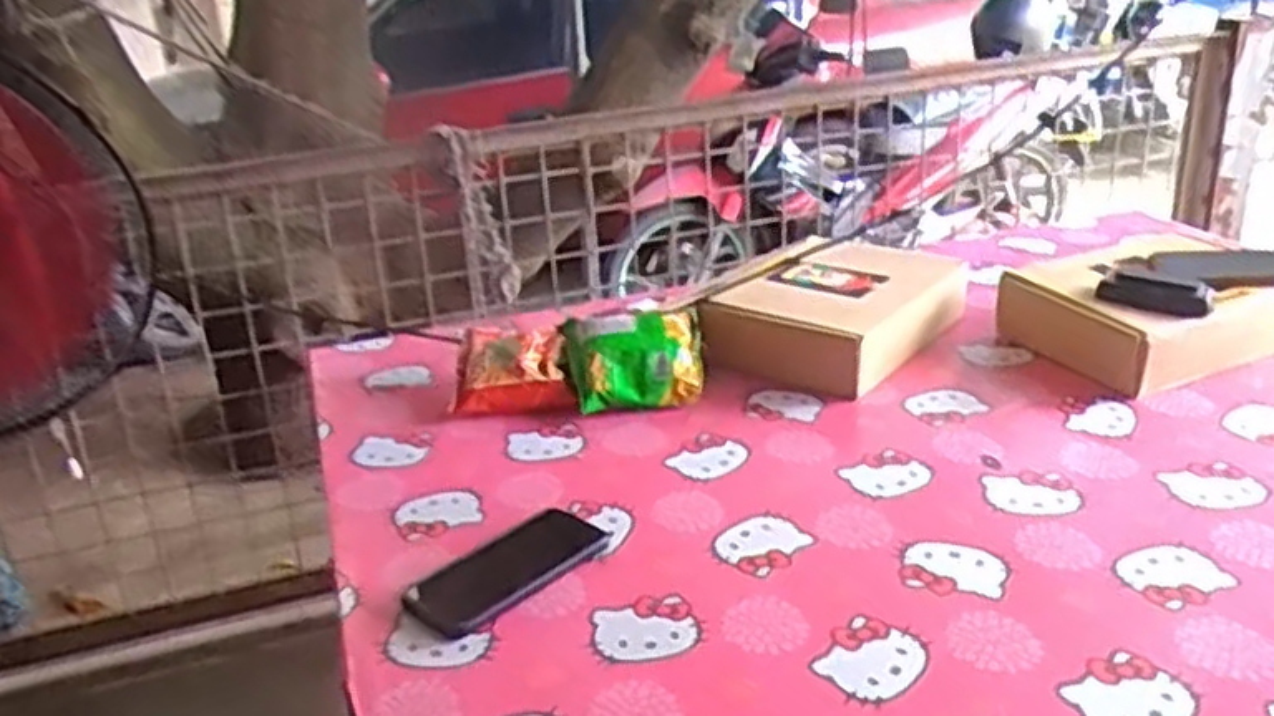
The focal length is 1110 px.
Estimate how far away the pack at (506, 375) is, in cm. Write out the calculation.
Edge pixels: (452, 401), (576, 401)
Actual size ≈ 13.2 cm
Size in the image = 576 - 452 = 124 px
Depth = focal length × actual size / size in the image = 1110 × 13.2 / 124 = 118.2 cm
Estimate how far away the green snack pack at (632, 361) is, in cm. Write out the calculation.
Edge pixels: (561, 361), (703, 361)
Actual size ≈ 15.0 cm
Size in the image = 703 - 561 = 142 px
Depth = focal length × actual size / size in the image = 1110 × 15.0 / 142 = 117.3 cm
